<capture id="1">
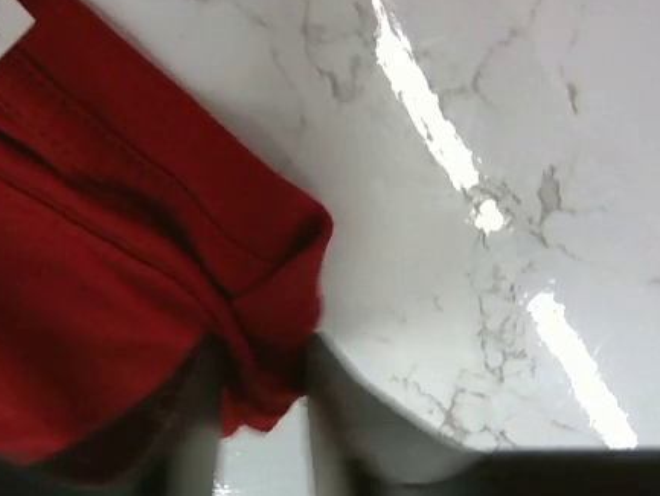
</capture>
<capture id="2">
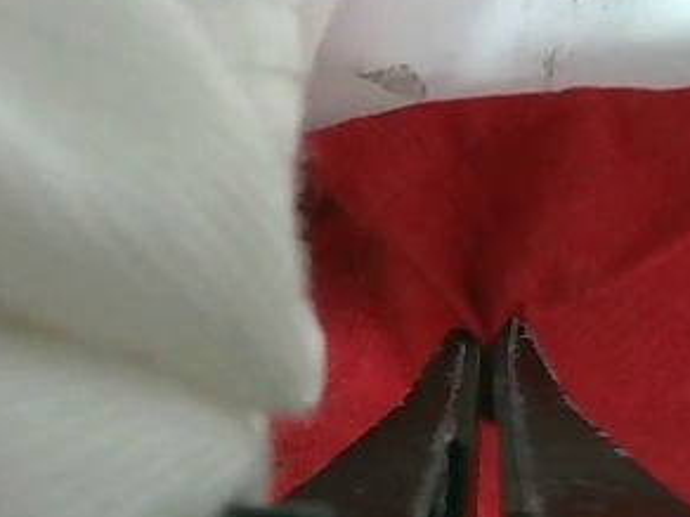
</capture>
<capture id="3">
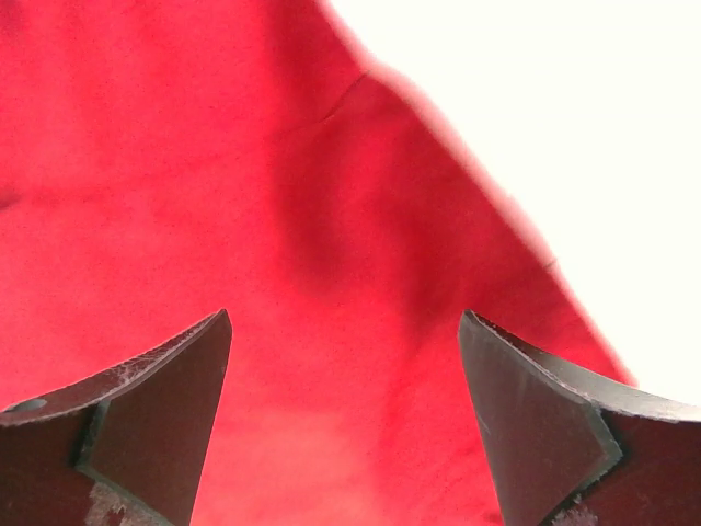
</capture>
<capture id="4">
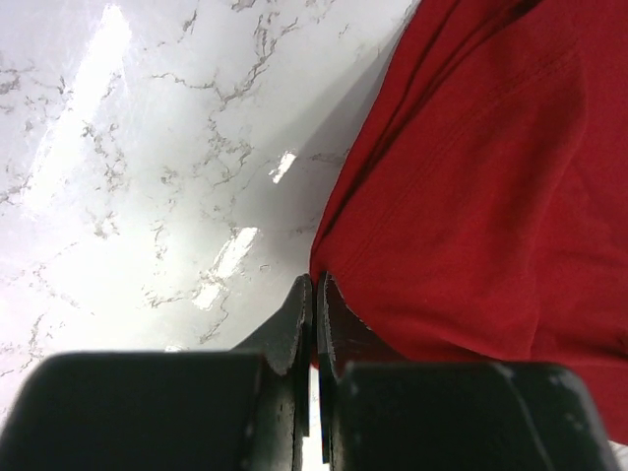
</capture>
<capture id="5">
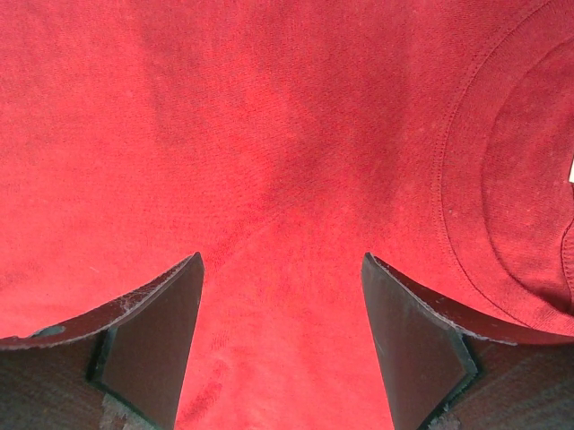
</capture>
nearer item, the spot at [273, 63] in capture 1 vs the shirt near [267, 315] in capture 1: spot at [273, 63] in capture 1
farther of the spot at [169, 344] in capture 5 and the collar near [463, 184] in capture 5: collar near [463, 184] in capture 5
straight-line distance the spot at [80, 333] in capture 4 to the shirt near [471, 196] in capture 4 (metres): 0.185
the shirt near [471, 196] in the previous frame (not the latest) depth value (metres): 0.177
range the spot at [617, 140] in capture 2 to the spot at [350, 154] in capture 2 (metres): 0.044
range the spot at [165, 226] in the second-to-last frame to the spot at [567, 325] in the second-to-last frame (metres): 0.241
